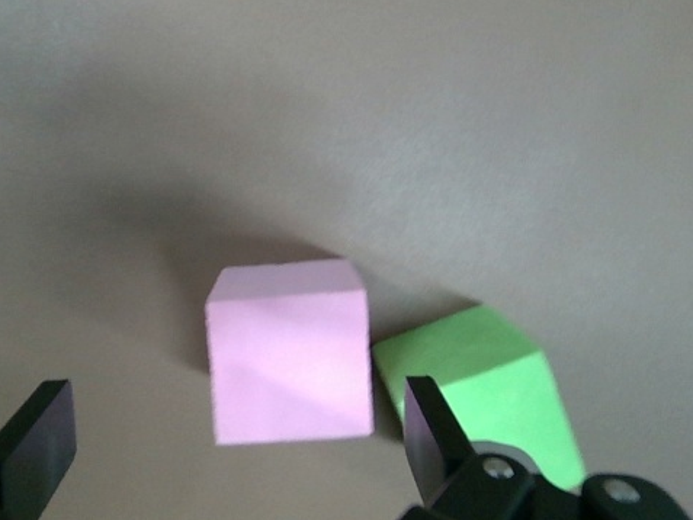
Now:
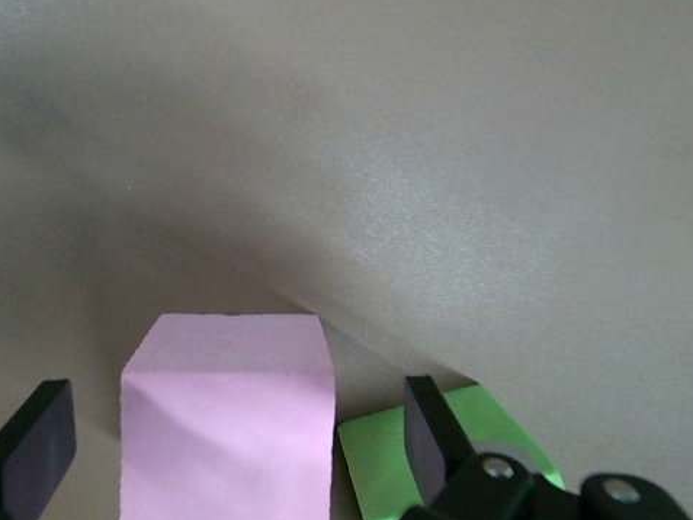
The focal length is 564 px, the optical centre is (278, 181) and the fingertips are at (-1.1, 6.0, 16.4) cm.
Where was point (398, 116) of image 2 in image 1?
[399, 94]
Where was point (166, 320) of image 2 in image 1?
[228, 272]
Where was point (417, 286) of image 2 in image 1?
[426, 229]
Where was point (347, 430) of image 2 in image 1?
[379, 348]
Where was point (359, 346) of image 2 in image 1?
[384, 280]
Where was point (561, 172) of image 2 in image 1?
[535, 126]
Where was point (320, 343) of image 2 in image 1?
[353, 282]
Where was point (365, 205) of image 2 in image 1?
[378, 167]
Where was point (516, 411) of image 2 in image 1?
[515, 324]
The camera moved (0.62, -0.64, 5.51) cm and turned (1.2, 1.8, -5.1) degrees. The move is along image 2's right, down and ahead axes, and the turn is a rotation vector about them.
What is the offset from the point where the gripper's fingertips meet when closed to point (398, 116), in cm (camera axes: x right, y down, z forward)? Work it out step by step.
Match in image 1: (399, 94)
Lens distortion: small
With the camera's turn undone = (399, 94) rotated by (-1.2, -1.8, 5.1) degrees = (387, 117)
Parallax in x = 387 - 398 = -11 px
Pixels from centre = 387 - 278 = 109 px
Depth = (focal length * move right - pixels from centre * move ahead) / parallax = (564 * 0.62 - 109 * 5.51) / (-11) = (349.68 - 600.59) / (-11) = -250.91 / (-11) = 22.8 cm
Right of the camera = (x - centre x) * depth / focal length = (398 - 278) * 22.8 / 564 = 4.9 cm
Down from the camera = (y - centre y) * depth / focal length = (116 - 181) * 22.8 / 564 = -2.6 cm
From the fingertips = (right, down, depth) - fingertips = (4.9, -2.6, 22.8) - (-1.1, 6.0, 16.4) = (6.0, -8.6, 6.4) cm
Would closing now pinch that exact spot? no
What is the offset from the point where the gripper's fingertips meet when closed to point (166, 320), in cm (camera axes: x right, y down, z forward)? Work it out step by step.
Match in image 1: (228, 272)
Lens distortion: small
With the camera's turn undone = (228, 272) rotated by (-1.2, -1.8, 5.1) degrees = (201, 279)
Parallax in y = 279 - 320 = -41 px
Pixels from centre = 279 - 181 = 98 px
Depth = (focal length * move down - pixels from centre * move ahead) / parallax = (564 * (-0.64) - 98 * 5.51) / (-41) = (-360.96 - 539.98) / (-41) = -900.94 / (-41) = 22.0 cm
Right of the camera = (x - centre x) * depth / focal length = (166 - 278) * 22.0 / 564 = -4.4 cm
Down from the camera = (y - centre y) * depth / focal length = (320 - 181) * 22.0 / 564 = 5.4 cm
From the fingertips = (right, down, depth) - fingertips = (-4.4, 5.4, 22.0) - (-1.1, 6.0, 16.4) = (-3.3, -0.6, 5.6) cm
Would closing now pinch that exact spot? no
